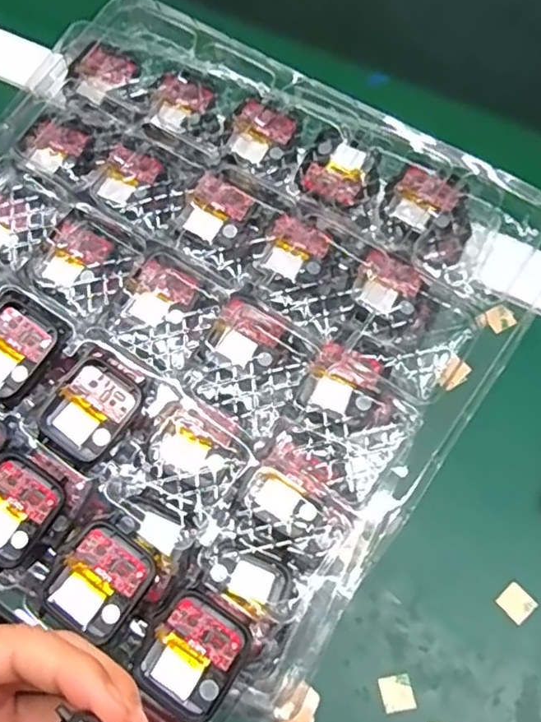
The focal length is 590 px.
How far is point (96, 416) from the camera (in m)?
0.27
